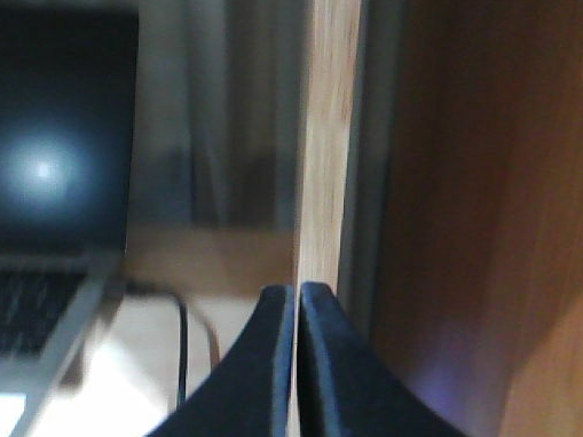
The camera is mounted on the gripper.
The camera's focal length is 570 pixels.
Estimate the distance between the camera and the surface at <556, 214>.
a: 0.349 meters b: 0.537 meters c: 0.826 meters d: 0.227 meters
a
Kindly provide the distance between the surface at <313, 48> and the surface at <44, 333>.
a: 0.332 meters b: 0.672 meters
a
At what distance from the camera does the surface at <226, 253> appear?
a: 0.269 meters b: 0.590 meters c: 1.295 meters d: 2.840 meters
b
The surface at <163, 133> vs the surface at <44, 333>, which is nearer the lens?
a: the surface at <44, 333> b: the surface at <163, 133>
a
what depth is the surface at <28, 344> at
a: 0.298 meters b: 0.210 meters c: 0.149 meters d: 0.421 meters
d
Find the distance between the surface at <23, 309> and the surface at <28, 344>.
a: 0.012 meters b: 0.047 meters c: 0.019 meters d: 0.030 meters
b
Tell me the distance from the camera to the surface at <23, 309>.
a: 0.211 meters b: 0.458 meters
b
